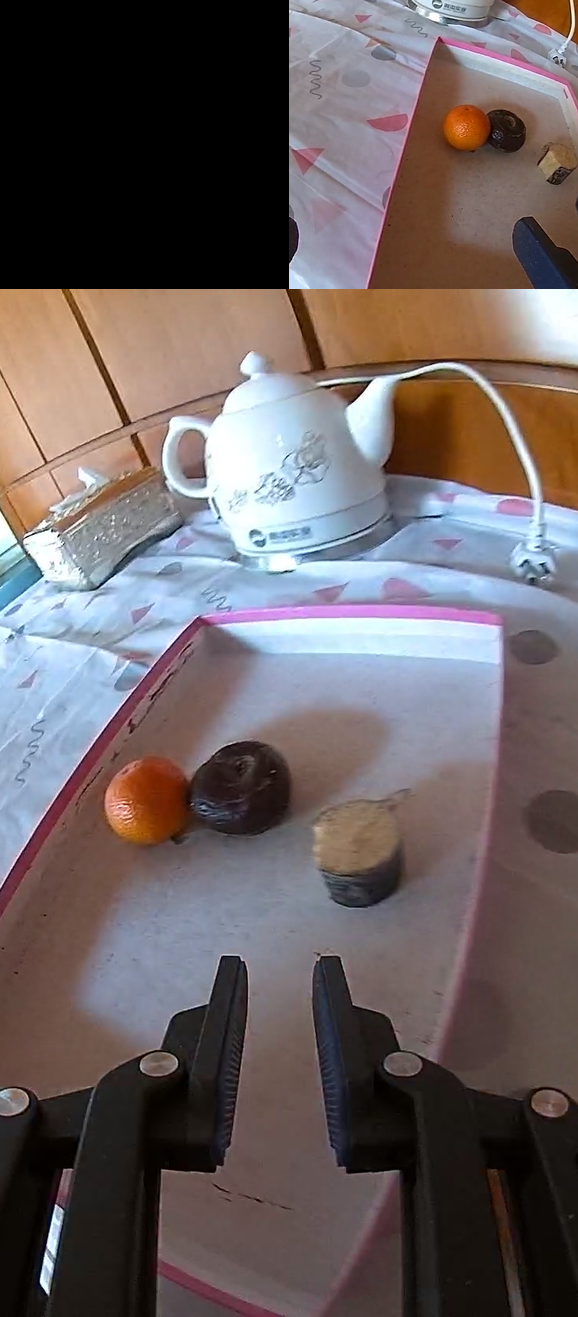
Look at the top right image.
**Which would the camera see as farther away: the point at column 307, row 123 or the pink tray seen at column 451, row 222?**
The point at column 307, row 123.

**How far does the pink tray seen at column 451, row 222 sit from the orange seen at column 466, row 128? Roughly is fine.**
3 inches.

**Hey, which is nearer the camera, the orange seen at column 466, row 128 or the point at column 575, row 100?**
The orange seen at column 466, row 128.

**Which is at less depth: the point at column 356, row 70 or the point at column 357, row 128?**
The point at column 357, row 128.

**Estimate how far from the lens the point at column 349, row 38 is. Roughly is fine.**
12 inches.

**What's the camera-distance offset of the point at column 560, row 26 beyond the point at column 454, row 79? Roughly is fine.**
7 inches.

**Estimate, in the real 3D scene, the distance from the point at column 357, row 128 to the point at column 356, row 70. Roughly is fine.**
3 inches.

